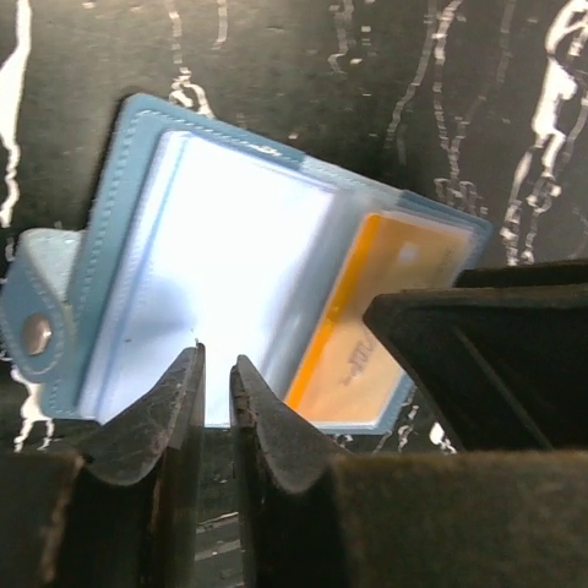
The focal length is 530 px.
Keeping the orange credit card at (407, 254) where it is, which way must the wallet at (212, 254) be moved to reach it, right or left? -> right
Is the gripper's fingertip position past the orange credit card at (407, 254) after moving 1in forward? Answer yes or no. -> No
